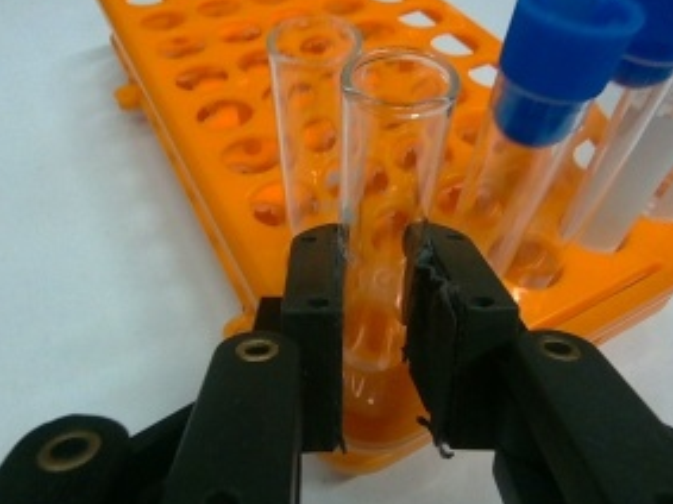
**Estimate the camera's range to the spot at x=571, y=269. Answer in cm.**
12.5 cm.

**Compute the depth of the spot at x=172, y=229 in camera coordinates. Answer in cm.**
19.6 cm.

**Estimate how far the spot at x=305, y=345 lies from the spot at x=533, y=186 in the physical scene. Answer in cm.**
4.6 cm.

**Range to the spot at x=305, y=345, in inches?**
3.0 in.

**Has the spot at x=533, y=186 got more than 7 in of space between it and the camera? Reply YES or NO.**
NO.

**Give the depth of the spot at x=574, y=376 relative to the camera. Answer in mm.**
65 mm.

